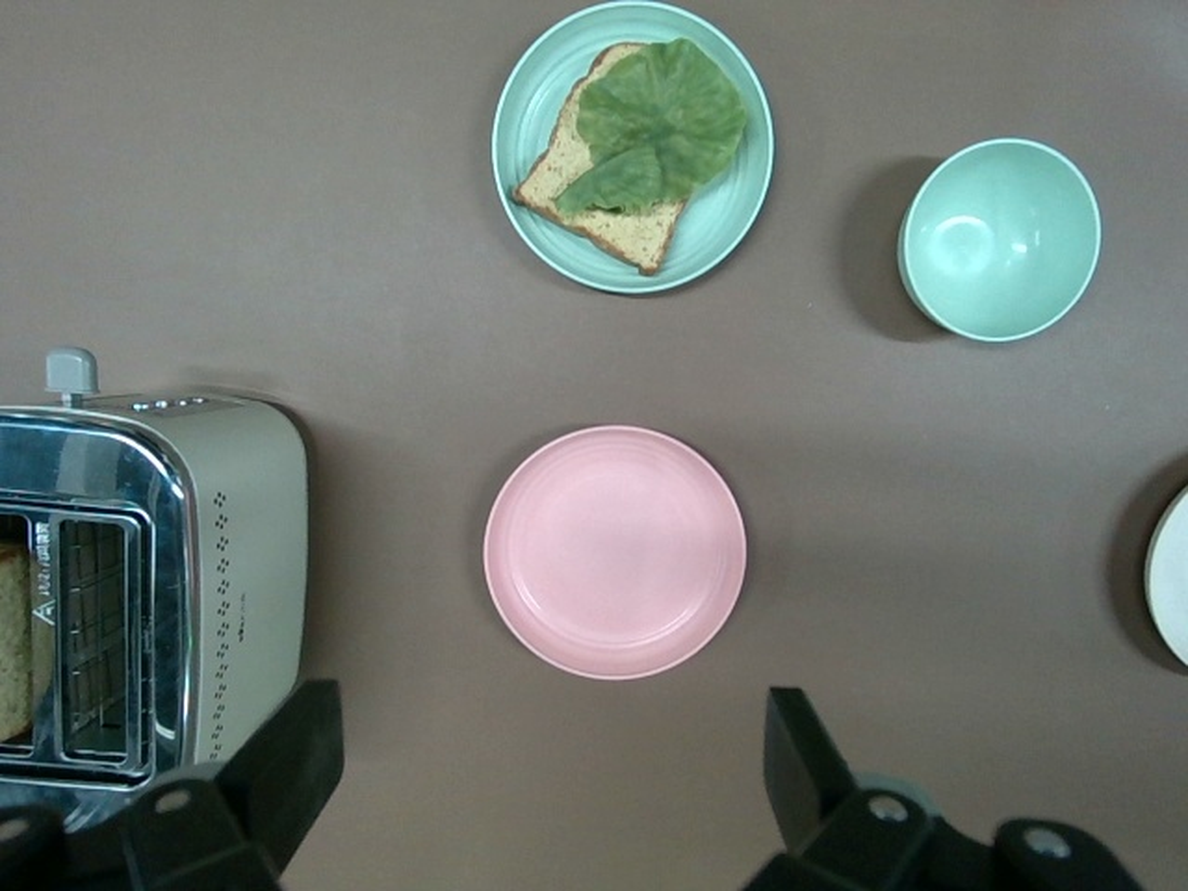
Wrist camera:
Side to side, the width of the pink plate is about 20 cm.
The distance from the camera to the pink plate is 57 cm.
